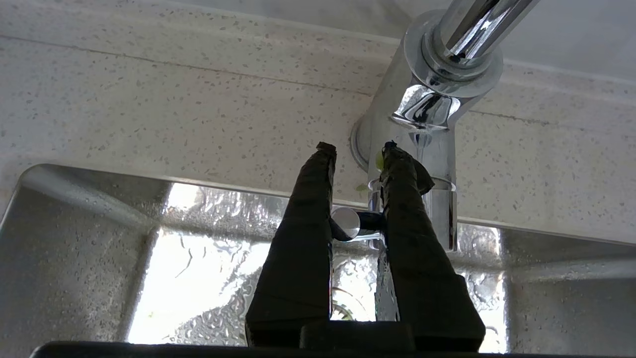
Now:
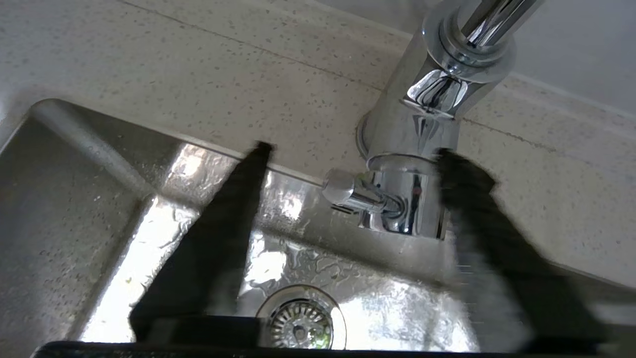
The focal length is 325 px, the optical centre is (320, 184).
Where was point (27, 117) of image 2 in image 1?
[18, 187]
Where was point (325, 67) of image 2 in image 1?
[307, 81]
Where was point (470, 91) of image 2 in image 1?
[460, 103]
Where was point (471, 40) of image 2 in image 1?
[456, 52]
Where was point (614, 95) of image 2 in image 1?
[601, 64]
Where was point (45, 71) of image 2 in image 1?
[26, 140]
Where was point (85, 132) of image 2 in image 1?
[78, 187]
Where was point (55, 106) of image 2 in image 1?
[44, 170]
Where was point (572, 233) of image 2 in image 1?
[577, 205]
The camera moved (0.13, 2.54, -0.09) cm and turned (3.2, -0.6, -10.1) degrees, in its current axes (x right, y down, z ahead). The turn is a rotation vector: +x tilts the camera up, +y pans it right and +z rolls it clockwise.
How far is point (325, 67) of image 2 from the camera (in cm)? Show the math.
Match in image 1: (307, 81)
Lens distortion: small
With the camera's turn undone = (307, 81) rotated by (-3.2, 0.6, 10.1) degrees = (327, 100)
Parallax in y = 100 - 67 = 33 px
Pixels from centre = 100 - 184 = -84 px
Depth = (focal length * move down - pixels from centre * move ahead) / parallax = (325 * 2.54 - (-84) * (-0.09)) / 33 = (825.5 - 7.56) / 33 = 817.94 / 33 = 24.8 cm
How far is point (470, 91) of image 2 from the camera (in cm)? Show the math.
Match in image 1: (460, 103)
Lens distortion: small
With the camera's turn undone = (460, 103) rotated by (-3.2, 0.6, 10.1) degrees = (473, 147)
Parallax in y = 147 - 91 = 56 px
Pixels from centre = 147 - 184 = -37 px
Depth = (focal length * move down - pixels from centre * move ahead) / parallax = (325 * 2.54 - (-37) * (-0.09)) / 56 = (825.5 - 3.33) / 56 = 822.17 / 56 = 14.7 cm
